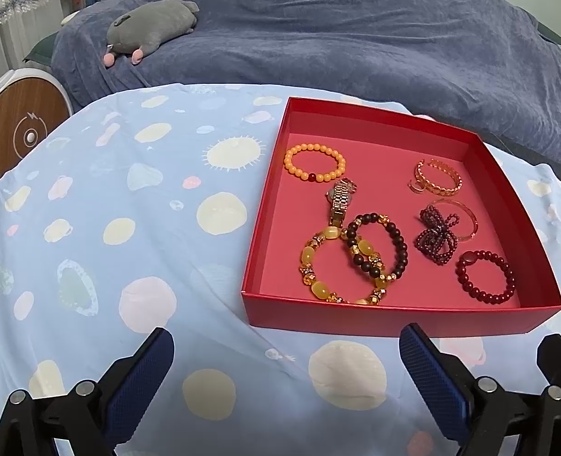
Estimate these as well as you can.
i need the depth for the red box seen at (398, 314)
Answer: about 14.3 cm
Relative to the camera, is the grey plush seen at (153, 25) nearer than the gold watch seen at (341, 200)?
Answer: no
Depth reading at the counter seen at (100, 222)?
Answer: about 23.4 cm
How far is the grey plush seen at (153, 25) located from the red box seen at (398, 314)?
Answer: about 116.0 cm
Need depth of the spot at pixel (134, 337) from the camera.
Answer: about 16.6 cm
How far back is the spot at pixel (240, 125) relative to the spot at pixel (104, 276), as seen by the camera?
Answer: about 14.7 cm
